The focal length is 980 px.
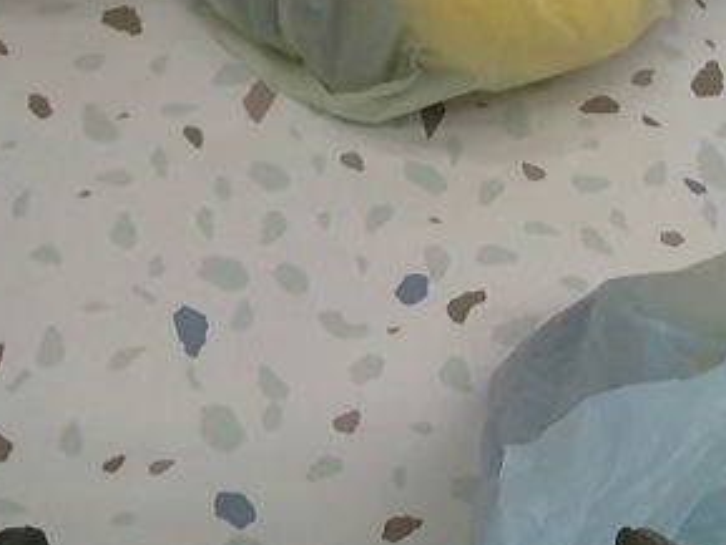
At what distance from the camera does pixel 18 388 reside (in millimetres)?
357

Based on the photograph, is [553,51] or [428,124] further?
[428,124]

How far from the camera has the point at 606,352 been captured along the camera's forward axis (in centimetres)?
29.7

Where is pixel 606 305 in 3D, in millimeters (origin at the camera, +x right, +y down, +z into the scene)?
(77, 11, 310)

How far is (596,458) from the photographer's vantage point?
20.3 centimetres

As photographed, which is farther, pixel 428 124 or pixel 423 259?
pixel 428 124

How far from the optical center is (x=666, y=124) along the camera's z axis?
1.483 ft

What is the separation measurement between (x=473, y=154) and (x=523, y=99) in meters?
0.041

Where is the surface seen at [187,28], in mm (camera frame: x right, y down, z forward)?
(-78, -107, 452)

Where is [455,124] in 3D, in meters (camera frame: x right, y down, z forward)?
(0.041, -0.064, 0.440)

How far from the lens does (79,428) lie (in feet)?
1.152

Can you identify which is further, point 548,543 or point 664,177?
point 664,177

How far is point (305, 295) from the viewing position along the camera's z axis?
0.388m

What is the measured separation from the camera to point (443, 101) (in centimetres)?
44.6

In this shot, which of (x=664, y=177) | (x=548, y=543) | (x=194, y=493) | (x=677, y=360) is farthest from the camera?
(x=664, y=177)

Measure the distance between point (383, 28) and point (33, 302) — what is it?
6.70 inches

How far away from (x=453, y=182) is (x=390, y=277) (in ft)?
0.184

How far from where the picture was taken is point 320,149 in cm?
42.6

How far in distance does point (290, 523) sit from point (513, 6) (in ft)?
0.673

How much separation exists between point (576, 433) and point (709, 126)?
0.287m

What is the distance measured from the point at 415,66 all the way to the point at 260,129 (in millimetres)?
73

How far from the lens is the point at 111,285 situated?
38.3 cm

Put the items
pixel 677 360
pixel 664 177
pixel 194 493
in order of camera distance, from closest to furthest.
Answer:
1. pixel 677 360
2. pixel 194 493
3. pixel 664 177
